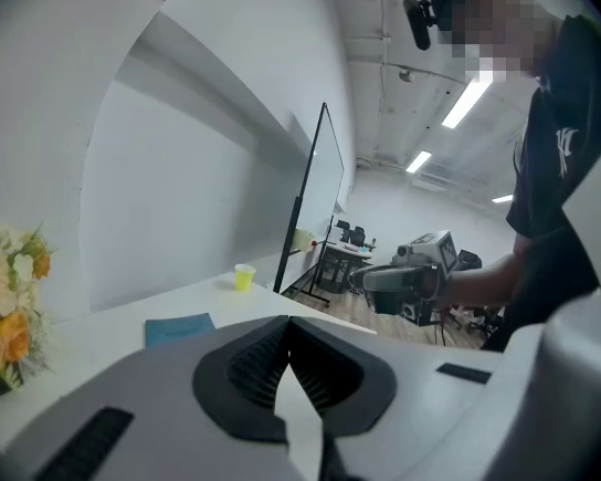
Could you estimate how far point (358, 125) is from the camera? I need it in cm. 305 centimetres from the camera.
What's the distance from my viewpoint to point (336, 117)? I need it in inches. About 65 inches.
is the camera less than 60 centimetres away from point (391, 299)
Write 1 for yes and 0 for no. 1
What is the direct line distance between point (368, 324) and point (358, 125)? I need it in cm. Somewhere around 369 centimetres.
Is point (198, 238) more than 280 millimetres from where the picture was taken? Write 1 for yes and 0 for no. 1
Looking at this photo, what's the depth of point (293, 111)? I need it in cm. Maybe 79 centimetres.
